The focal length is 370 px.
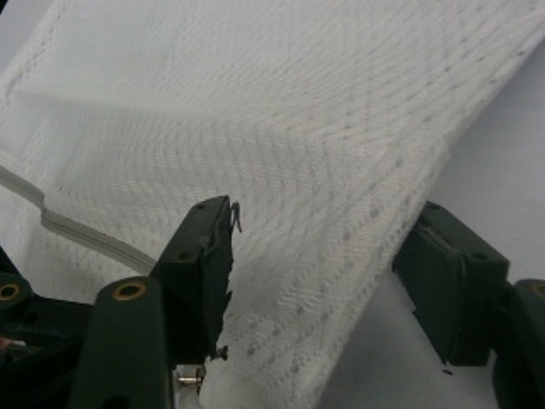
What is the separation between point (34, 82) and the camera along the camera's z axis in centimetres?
30.3

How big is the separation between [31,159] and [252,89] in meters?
0.178

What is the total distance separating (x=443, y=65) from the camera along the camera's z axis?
11.7 centimetres

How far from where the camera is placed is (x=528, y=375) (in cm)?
6.0

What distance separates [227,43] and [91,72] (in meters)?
0.122

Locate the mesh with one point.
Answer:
(322,212)

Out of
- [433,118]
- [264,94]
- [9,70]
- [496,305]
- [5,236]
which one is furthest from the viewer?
[9,70]

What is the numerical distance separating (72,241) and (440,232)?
7.57 inches

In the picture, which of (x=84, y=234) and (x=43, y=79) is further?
(x=43, y=79)

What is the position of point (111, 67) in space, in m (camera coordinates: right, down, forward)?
(-0.109, -0.093, 0.254)

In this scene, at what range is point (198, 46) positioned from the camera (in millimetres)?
213

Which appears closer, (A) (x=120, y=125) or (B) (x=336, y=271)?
(B) (x=336, y=271)

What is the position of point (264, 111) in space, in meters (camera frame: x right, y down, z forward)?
(-0.003, -0.042, 0.166)

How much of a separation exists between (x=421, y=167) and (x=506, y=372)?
4.9cm

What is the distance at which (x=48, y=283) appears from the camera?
209 mm

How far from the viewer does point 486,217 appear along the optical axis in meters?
0.110

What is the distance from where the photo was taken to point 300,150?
13.9 centimetres

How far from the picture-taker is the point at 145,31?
0.244 metres
